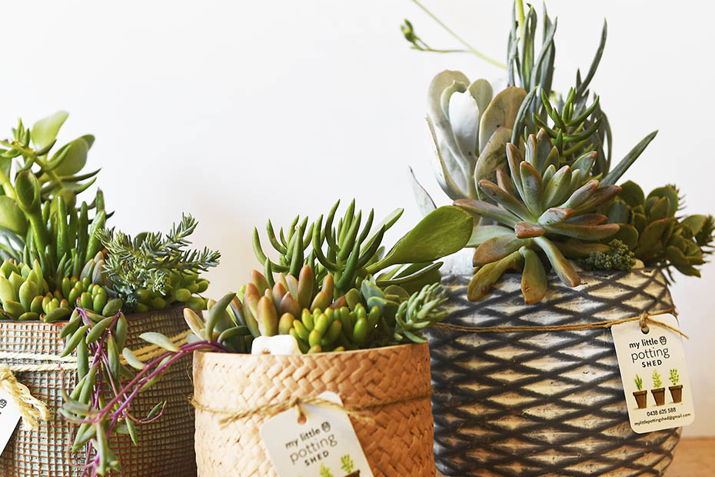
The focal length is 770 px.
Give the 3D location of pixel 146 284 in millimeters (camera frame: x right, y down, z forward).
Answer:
(-210, 46, 762)

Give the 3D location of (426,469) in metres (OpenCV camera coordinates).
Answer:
(0.06, 0.20, 0.67)

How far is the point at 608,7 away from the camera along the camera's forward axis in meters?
1.07

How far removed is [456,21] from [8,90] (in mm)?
619

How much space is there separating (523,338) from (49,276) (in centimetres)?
49

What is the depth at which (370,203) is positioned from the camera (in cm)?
107

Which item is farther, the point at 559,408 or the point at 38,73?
the point at 38,73

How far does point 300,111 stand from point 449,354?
0.44m

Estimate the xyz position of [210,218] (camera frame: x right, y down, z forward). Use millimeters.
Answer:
(-202, -28, 1051)

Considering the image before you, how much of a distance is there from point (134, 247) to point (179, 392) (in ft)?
0.54

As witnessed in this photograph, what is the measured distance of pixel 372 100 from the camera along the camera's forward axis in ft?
3.51

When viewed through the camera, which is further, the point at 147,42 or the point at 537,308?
the point at 147,42

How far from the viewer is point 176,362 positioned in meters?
0.81

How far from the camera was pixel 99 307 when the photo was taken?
741mm

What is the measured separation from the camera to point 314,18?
1.07m

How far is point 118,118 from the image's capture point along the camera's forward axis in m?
1.05

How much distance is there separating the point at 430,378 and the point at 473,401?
9 centimetres

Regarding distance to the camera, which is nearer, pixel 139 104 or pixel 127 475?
pixel 127 475

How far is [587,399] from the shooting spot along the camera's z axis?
2.45ft

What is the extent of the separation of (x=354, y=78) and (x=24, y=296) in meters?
0.54

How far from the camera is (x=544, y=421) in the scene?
2.46 feet
